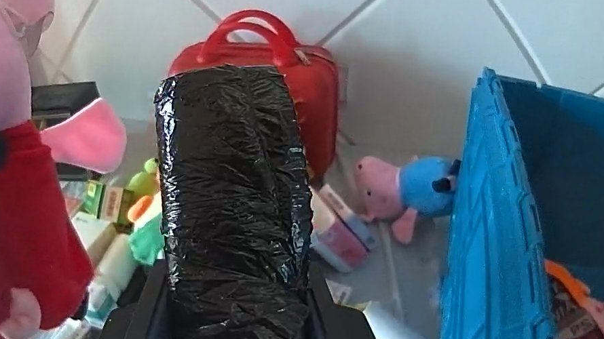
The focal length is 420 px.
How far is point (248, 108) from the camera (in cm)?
11.4
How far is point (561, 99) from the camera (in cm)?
43.0
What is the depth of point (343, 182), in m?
0.73
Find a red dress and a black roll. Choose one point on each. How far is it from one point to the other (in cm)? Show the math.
Red dress: at (9, 234), depth ≈ 19.5 cm
Black roll: at (232, 161), depth ≈ 11.0 cm
Offset across the image ≈ 12.4 cm
Depth offset = 19.5 - 11.0 = 8.5 cm
Straight-line distance = sqrt(offset across the image^2 + depth offset^2) = sqrt(12.4^2 + 8.5^2) = 15.0 cm
